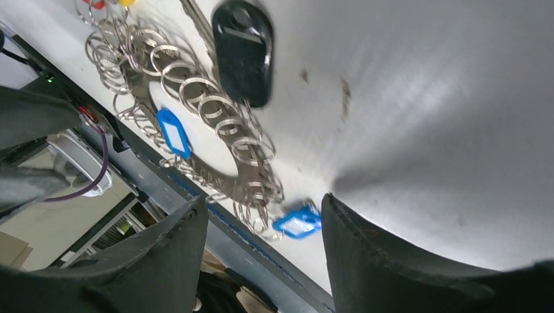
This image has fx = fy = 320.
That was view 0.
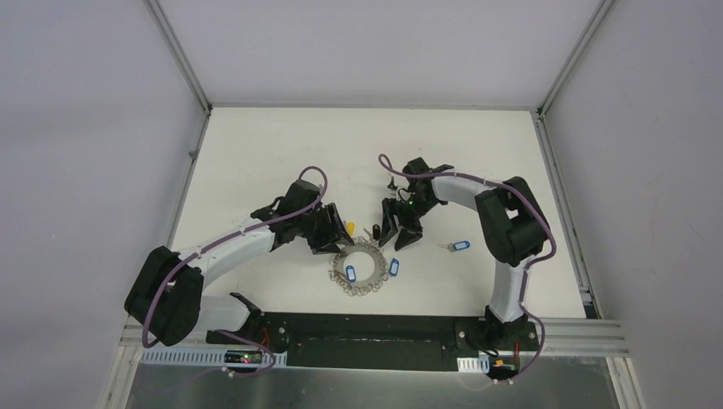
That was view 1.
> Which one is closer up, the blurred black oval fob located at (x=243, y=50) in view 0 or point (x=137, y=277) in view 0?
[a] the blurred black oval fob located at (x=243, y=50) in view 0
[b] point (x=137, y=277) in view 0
b
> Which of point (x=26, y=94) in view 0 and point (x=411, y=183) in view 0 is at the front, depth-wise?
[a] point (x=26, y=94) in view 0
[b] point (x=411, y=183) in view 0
b
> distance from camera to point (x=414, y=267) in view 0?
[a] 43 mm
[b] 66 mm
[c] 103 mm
b
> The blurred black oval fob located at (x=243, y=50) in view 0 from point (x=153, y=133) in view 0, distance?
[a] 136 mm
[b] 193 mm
b
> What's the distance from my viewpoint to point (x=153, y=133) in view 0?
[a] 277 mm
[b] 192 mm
a
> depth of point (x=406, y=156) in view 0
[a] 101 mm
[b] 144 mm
a
